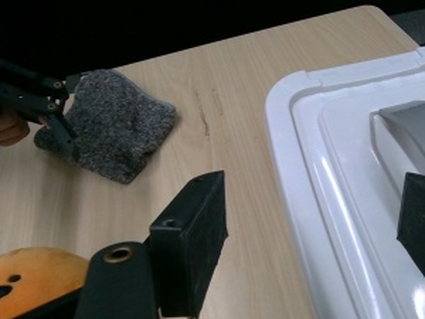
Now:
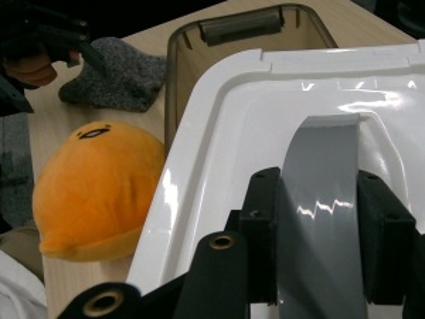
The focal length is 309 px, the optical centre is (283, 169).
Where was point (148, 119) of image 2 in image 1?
[130, 195]
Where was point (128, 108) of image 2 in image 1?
[107, 177]
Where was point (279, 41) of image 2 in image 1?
hidden
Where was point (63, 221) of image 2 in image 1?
out of view
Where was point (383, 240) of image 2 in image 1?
on the gripper
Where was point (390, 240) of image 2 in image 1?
on the gripper
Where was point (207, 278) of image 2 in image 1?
on the gripper
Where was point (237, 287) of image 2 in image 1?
on the gripper
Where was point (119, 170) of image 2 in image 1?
out of view
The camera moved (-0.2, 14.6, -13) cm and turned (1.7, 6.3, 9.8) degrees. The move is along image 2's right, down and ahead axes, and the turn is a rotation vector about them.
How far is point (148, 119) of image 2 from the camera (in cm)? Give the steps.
Same point in image 1: (130, 195)
Lens distortion: small
Corrected for the turn = (130, 195) rotated by (-1.7, -6.3, -9.8) degrees = (93, 237)
Shift in y = 237 − 119 = 118 px
Pixels from centre = 237 − 169 = 68 px
Depth = (focal length × move down − pixels from centre × move ahead) / shift = (309 × 14.6 − 68 × (-13)) / 118 = (4511.4 − (-884)) / 118 = 5395.4 / 118 = 45.7 cm
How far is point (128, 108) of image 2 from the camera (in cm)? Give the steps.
Same point in image 1: (107, 177)
Lens distortion: small
Corrected for the turn = (107, 177) rotated by (-1.7, -6.3, -9.8) degrees = (64, 222)
Shift in y = 222 − 108 = 114 px
Pixels from centre = 222 − 169 = 53 px
Depth = (focal length × move down − pixels from centre × move ahead) / shift = (309 × 14.6 − 53 × (-13)) / 114 = (4511.4 − (-689)) / 114 = 5200.4 / 114 = 45.6 cm
